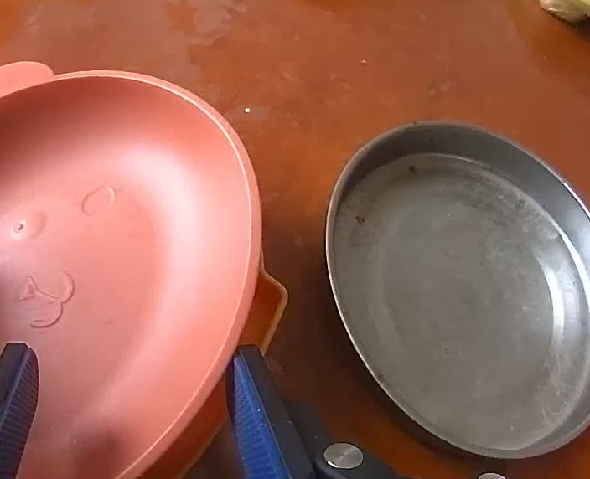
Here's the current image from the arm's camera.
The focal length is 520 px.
**Question:** what is distance between the spot at (x=106, y=161) and the spot at (x=433, y=390)
Report lengths in mm.
**Answer:** 137

**Question:** what is distance between the spot at (x=560, y=156) and the spot at (x=69, y=16)
Report lengths in mm.
**Answer:** 280

**Question:** what is distance between the spot at (x=556, y=193) and the spot at (x=240, y=200)
Report lengths in mm.
**Answer:** 160

**Question:** how far away is the spot at (x=433, y=390) from the camera in this shot
Report lengths in mm.
**Answer:** 176

**Question:** Along the viewing direction, how far away is the spot at (x=106, y=161)? Report lengths in mm.
**Answer:** 155

